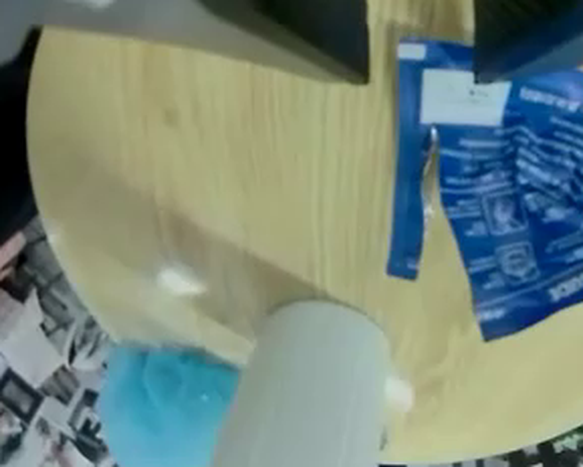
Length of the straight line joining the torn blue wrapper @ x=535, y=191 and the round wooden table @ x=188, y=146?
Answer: Approximately 17.6cm.
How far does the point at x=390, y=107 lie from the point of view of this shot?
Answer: The depth is 12.0cm.
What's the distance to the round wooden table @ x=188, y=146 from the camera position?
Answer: About 17.3cm.
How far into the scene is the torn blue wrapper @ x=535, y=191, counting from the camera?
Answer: Roughly 10.0cm from the viewpoint.
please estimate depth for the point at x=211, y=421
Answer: I'd say 25.3cm.
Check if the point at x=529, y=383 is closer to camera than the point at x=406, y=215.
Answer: no
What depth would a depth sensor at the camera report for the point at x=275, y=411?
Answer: I'd say 14.4cm.
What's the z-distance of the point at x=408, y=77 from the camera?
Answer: Estimated at 10.4cm.
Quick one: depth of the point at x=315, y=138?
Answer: Approximately 14.2cm.
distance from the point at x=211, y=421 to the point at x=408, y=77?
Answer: 28.9cm
